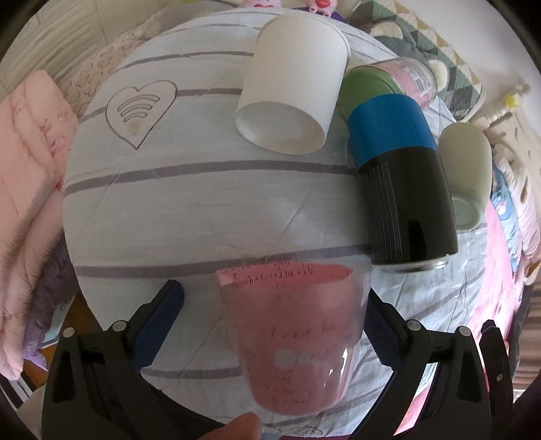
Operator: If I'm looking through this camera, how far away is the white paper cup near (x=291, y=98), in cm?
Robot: 8.8 cm
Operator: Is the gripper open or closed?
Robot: The gripper is open, with its two fingers spread apart.
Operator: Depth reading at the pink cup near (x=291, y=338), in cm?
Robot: 6.5 cm
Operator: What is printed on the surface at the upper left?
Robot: A heart outline with curved lines inside
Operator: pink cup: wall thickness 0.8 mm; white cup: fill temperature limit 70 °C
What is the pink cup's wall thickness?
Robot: The pink cup's wall thickness is 0.8 mm.
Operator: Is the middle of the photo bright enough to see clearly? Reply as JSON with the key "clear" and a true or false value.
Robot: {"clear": true}
